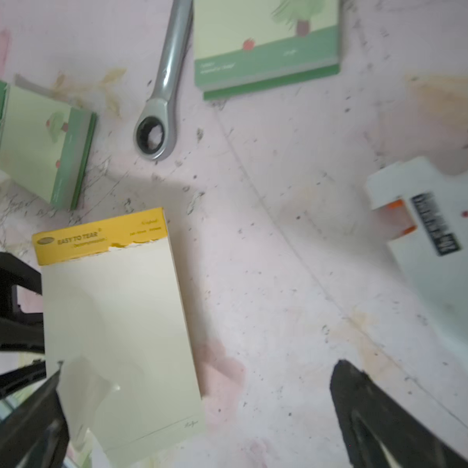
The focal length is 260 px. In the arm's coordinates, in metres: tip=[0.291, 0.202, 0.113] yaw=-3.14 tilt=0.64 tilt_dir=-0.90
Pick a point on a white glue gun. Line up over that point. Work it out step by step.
White glue gun: pixel (463, 264)
Where the gripper would land: (262, 310)
Gap right in the image ≈ 0.099 m
Gap up in the image ≈ 0.038 m
Image right, in the arm's axes = (cos(yaw), sin(yaw)) = (cos(-3.14), sin(-3.14)) = (-1.000, -0.002)
Image up, in the arm's axes = (-sin(yaw), cos(yaw)) = (0.002, -1.000)
Move = gap right × image right + gap up × image up = 0.099 × (-1.000, -0.002) + 0.038 × (0.002, -1.000) = (-0.099, -0.038) m
New position = tip + move = (0.291, 0.202) + (-0.099, -0.038) = (0.192, 0.164) m
Length of the move = √((-0.099)² + (-0.038)²) = 0.106 m
Lined up before the move (within 0.02 m)? 0.106 ≥ 0.02, so no
